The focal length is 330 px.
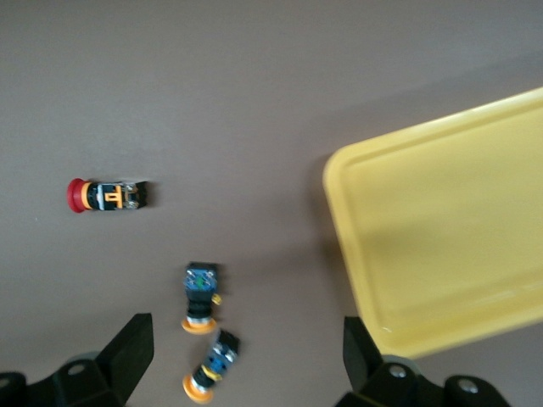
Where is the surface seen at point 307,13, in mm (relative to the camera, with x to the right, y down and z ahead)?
(38, -211, 361)

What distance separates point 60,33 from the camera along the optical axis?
358 mm

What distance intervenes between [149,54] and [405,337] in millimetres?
450

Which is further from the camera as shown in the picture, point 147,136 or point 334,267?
point 334,267

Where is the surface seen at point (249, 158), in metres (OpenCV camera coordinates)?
(-0.028, -0.053, 0.381)

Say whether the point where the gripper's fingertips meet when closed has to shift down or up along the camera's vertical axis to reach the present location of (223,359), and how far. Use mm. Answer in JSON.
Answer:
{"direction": "down", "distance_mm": 120}

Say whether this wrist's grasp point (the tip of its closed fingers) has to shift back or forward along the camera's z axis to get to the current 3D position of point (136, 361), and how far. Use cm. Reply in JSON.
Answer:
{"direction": "back", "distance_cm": 3.3}

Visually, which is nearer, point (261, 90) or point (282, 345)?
point (261, 90)

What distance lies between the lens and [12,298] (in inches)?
15.63

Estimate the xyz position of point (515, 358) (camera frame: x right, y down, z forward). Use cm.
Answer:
(31.5, 20.0, 42.4)

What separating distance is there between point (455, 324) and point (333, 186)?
0.234 m

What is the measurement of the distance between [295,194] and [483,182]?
0.740 feet

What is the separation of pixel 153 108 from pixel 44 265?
0.232m

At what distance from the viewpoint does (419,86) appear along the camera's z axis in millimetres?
374

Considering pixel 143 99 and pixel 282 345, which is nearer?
pixel 143 99

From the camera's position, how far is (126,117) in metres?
0.372

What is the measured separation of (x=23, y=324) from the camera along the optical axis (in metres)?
0.402

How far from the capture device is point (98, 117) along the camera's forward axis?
37.1 cm

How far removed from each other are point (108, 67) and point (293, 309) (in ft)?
1.168

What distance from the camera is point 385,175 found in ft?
1.264

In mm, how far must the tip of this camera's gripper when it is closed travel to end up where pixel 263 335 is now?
270

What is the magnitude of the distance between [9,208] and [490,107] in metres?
0.555

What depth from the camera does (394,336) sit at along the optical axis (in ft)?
1.334

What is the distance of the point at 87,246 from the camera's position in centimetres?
39.1

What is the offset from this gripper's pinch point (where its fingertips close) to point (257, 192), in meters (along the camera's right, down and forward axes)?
(-0.008, -0.074, 0.223)
